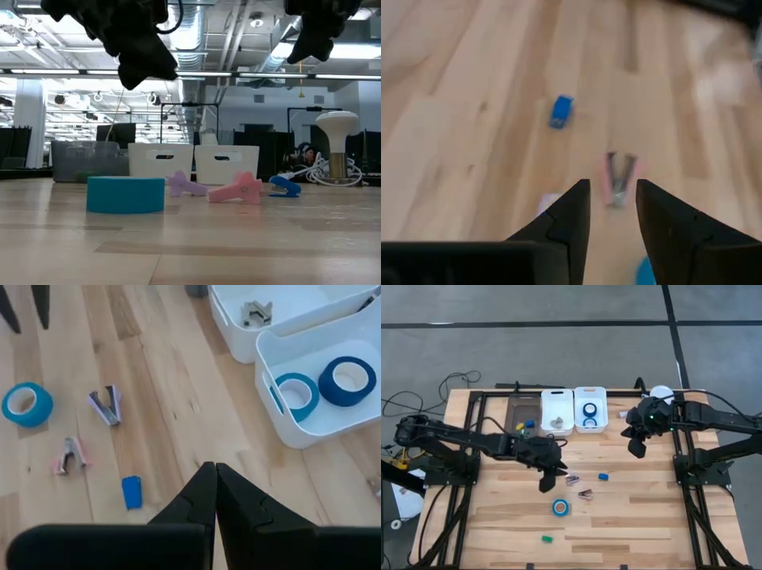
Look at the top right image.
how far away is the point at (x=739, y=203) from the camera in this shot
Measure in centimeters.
29.3 centimeters
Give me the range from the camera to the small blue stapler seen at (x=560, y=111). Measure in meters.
0.285 meters
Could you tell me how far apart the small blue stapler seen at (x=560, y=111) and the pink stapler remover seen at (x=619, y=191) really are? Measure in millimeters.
107 millimeters
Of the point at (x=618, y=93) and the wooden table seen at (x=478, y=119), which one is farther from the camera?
the point at (x=618, y=93)
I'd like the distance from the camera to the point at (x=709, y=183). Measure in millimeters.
299 millimeters
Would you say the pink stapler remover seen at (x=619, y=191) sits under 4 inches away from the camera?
no
